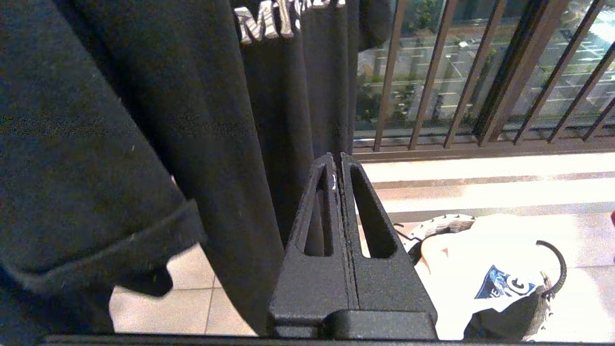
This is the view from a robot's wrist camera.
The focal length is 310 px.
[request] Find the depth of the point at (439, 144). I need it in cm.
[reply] 129 centimeters.
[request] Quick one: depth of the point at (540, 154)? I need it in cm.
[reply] 129 centimeters.
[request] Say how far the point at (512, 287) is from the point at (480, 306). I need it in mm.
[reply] 90 millimeters.
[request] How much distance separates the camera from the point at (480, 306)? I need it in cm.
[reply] 71 centimeters.
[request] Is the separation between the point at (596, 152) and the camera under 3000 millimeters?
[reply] Yep.
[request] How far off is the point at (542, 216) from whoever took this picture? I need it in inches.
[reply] 57 inches.
